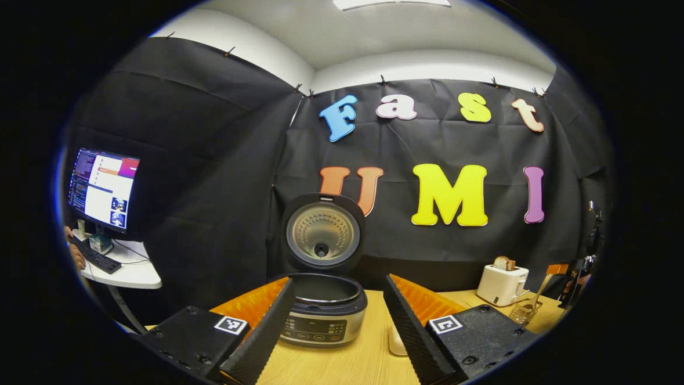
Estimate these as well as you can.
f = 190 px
Query: depth of the rice cooker at pixel <323, 311>
[cm] Number only.
Result: 24.0
Query: Please estimate how far the surface at <223, 115> lies from the rice cooker at pixel <323, 311>. [cm] Number only.
Result: 103.1
Query: Is the surface at <437, 265> nearer the camera than the surface at <343, 202> is? Reply YES or NO.
Result: NO.
Query: Camera distance of the surface at <223, 115> (cm)? Number only.
Result: 73.2
Query: How distant is the surface at <278, 77> from the surface at <212, 158> (cm)? Number only.
Result: 85.6
Query: Say how far the surface at <343, 202> is from the surface at <389, 148>. [cm] Number only.
Result: 54.5
